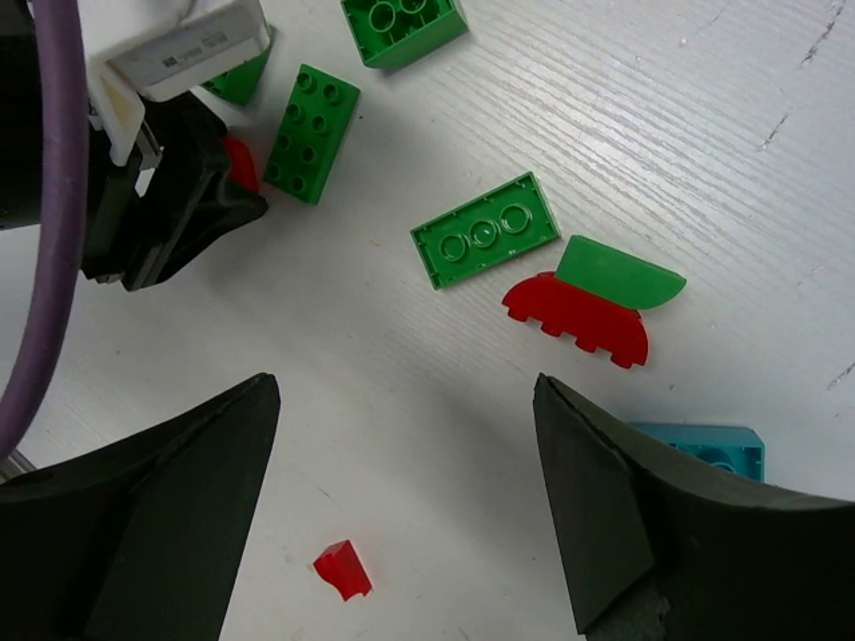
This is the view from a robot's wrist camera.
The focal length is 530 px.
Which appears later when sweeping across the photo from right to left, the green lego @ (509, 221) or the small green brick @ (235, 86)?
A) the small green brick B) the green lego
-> A
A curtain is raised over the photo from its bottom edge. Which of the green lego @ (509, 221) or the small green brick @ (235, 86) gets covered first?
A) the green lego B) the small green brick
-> A
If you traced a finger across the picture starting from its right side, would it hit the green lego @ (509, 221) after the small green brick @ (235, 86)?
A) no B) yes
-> A
